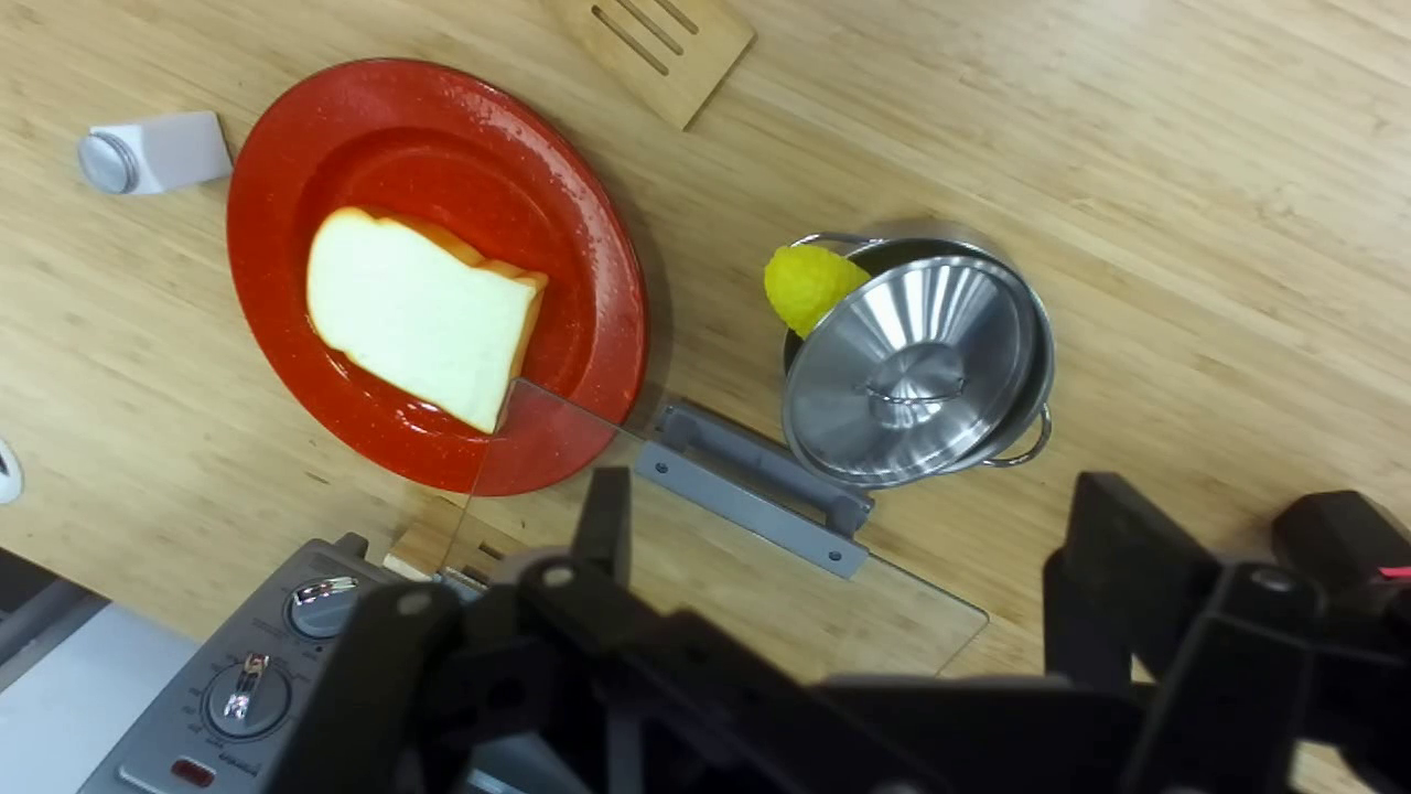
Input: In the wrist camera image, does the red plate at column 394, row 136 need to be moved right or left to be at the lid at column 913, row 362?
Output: right
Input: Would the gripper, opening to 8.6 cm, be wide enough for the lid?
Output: No.
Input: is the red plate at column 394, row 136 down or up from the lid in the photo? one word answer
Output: up
